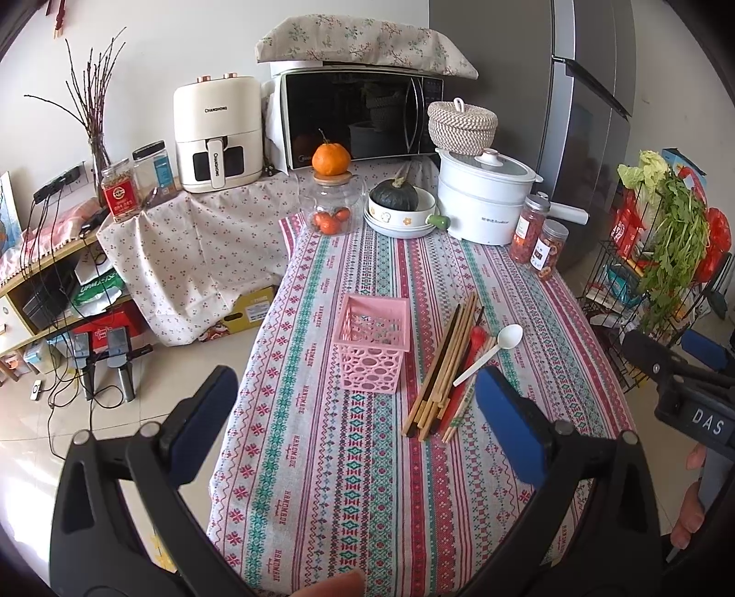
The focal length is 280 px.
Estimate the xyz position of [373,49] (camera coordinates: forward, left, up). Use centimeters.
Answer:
(47.6, -4.2, 55.2)

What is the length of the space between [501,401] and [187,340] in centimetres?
82.4

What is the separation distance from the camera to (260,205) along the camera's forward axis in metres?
0.68

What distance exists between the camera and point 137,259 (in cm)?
57.4

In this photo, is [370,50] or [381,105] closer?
[370,50]

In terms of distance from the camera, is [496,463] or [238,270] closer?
[496,463]

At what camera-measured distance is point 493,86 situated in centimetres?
62.1

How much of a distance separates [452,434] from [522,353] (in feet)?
0.59

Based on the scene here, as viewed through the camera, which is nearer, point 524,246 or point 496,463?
point 496,463

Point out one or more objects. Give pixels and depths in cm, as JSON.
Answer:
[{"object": "counter", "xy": [321, 459], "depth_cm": 26.8}]

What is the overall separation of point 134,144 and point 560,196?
129.8 centimetres

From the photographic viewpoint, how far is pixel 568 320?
0.41 m

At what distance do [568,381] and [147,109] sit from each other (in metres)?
1.19

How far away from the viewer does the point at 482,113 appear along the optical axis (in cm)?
51.5

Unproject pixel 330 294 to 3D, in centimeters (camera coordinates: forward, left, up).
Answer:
(46.8, 4.0, -0.9)

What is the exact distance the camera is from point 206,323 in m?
0.67

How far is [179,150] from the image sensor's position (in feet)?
1.76

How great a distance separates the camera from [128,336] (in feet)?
2.03
